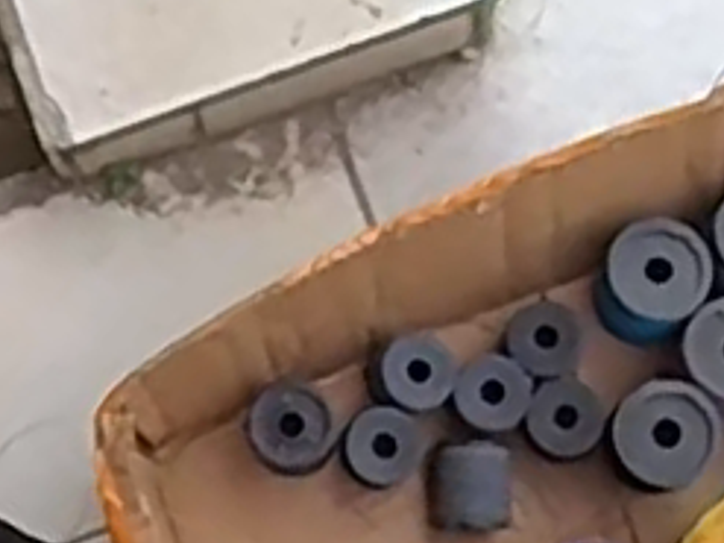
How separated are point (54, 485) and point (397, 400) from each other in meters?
0.161

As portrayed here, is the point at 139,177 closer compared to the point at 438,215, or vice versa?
the point at 438,215

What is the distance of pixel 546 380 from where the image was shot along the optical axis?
70.9 centimetres

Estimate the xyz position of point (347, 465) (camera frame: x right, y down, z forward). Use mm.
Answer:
(-6, 84, 711)

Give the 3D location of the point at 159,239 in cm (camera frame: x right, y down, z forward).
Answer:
(-9.4, -1.5, 76.3)

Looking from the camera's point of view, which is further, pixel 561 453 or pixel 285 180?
pixel 285 180

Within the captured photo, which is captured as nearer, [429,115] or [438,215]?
[438,215]

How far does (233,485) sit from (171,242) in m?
0.120

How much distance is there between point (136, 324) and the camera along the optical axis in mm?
753

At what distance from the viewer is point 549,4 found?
790 mm

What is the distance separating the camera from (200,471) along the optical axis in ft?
2.363

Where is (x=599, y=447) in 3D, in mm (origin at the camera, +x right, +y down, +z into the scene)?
(103, 76, 709)

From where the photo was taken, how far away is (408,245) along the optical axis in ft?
2.209

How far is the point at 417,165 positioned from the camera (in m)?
0.772

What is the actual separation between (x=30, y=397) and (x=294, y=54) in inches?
7.70

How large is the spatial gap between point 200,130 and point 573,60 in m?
0.178

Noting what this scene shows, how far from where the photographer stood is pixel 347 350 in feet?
2.380

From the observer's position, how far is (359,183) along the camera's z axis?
0.769 m

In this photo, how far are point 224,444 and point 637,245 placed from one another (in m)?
0.199

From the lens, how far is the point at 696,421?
69.0 centimetres

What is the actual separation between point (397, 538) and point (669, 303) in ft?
0.516
